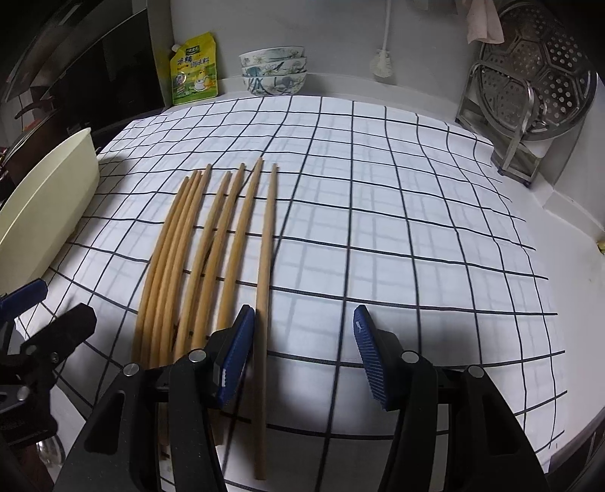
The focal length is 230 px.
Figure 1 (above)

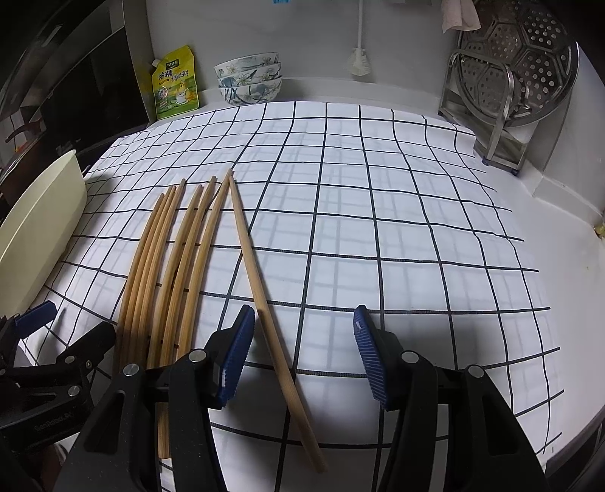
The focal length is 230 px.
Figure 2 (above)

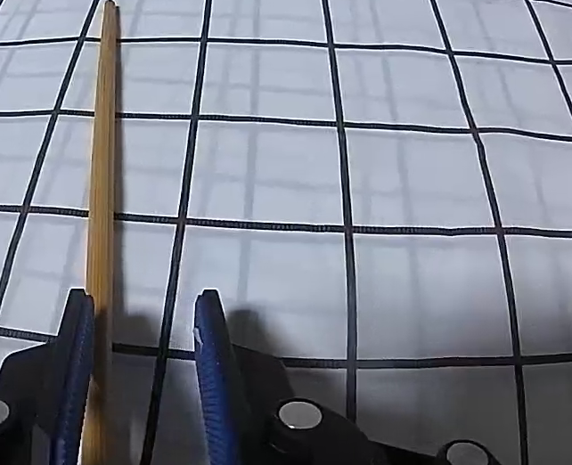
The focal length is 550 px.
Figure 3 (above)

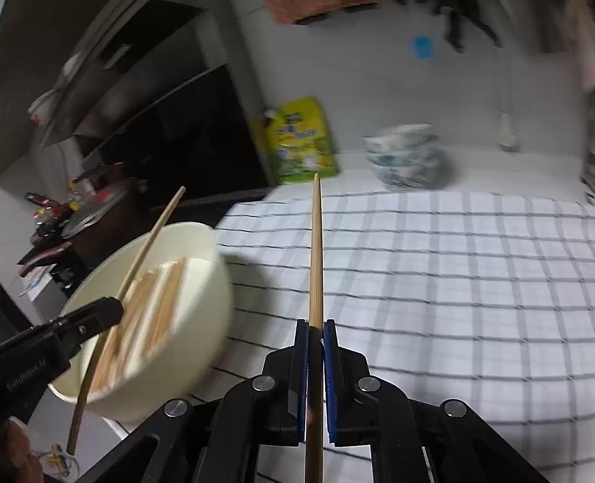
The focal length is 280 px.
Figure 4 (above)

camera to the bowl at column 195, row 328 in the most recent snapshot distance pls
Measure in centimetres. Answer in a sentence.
The bowl at column 195, row 328 in the most recent snapshot sits about 21.6 centimeters away.
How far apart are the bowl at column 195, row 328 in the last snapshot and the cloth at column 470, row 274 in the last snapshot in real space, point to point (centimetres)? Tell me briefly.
Around 27.5 centimeters.
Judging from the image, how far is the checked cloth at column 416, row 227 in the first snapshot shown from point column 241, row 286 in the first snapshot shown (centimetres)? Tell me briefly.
Straight line: 13.6 centimeters.
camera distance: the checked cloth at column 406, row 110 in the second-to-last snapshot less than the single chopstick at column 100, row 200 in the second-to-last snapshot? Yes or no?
no
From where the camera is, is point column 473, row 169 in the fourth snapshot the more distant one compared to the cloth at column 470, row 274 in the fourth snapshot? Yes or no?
yes
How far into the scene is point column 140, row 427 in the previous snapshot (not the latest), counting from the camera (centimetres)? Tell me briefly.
Depth: 12.0 centimeters.
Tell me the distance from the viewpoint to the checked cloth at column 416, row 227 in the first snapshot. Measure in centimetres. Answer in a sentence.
I'd estimate 16.6 centimeters.
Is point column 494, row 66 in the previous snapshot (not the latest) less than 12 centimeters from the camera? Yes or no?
no
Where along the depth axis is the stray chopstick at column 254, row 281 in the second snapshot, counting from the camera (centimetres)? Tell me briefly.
Estimated at 14.0 centimeters.
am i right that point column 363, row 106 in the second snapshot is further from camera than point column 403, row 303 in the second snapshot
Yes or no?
yes
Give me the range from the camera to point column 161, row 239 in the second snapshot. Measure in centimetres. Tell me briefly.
About 16.1 centimeters from the camera.
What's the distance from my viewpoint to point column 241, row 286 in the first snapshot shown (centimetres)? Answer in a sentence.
I'd say 13.6 centimeters.
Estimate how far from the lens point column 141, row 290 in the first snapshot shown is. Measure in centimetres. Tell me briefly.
13.1 centimeters.
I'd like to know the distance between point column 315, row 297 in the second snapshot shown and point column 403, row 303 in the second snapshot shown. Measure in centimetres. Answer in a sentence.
It's about 5.4 centimeters.
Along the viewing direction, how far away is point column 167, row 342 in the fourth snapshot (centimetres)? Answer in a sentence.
I'd estimate 18.9 centimeters.
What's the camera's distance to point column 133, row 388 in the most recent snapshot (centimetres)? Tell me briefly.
Approximately 17.1 centimeters.
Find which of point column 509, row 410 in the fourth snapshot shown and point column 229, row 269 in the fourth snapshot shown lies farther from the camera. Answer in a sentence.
Point column 229, row 269 in the fourth snapshot shown is further.
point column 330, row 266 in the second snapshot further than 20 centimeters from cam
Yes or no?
no
